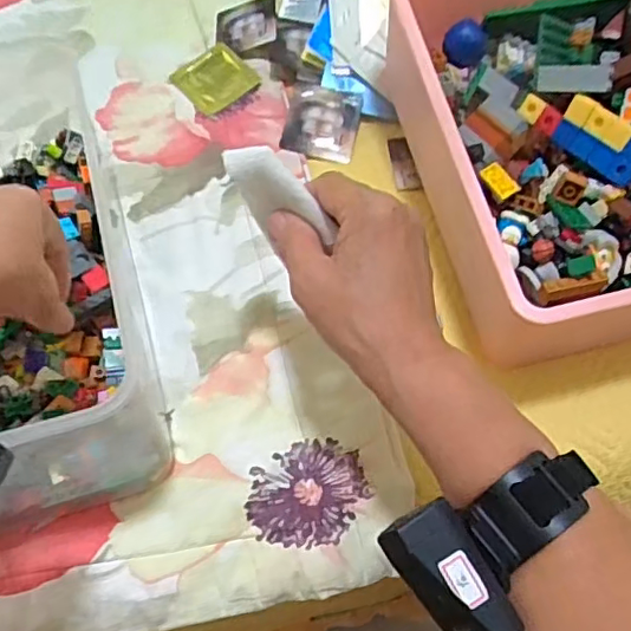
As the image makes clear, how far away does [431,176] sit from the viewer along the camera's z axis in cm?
54.6

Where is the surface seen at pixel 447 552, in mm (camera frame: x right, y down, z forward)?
(58, 104, 280)

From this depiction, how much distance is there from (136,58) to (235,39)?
9.2 centimetres

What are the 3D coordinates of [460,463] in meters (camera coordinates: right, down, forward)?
(0.068, 0.070, 0.305)

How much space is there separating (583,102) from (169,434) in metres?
0.352

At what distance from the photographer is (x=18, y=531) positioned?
413mm

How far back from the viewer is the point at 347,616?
52.5 centimetres

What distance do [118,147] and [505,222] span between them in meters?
0.336

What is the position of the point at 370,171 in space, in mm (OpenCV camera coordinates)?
(46, -113, 572)

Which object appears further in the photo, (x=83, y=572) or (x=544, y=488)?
(x=83, y=572)

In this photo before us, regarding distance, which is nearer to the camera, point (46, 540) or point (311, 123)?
point (46, 540)

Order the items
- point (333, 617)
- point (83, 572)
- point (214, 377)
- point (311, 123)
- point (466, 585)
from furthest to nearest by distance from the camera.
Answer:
point (311, 123)
point (333, 617)
point (214, 377)
point (83, 572)
point (466, 585)

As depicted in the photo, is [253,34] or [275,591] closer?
[275,591]

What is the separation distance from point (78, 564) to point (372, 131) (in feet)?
1.352

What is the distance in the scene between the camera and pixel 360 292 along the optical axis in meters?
0.335

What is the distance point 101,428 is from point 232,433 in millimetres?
82

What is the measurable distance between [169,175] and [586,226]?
331 mm

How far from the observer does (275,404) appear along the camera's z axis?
45.7cm

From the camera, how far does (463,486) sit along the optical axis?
0.304 meters

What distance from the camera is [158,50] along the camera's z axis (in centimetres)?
66.2

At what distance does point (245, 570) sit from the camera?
0.411m

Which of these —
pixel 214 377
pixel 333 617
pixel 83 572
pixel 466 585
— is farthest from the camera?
pixel 333 617

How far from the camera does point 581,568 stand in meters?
0.283
